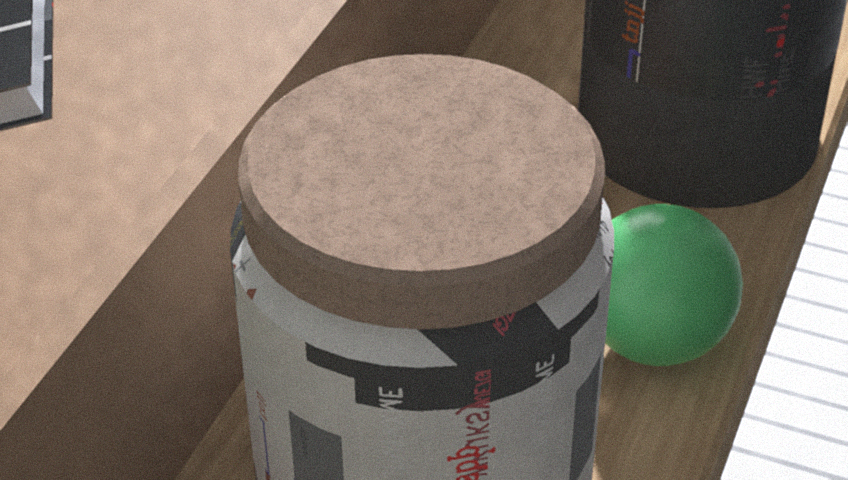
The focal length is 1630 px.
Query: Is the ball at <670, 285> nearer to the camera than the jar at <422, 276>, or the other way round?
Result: jar
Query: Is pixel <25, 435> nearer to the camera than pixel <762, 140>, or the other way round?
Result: pixel <25, 435>
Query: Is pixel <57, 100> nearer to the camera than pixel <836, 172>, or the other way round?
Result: pixel <57, 100>
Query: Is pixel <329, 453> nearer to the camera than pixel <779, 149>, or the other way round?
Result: pixel <329, 453>
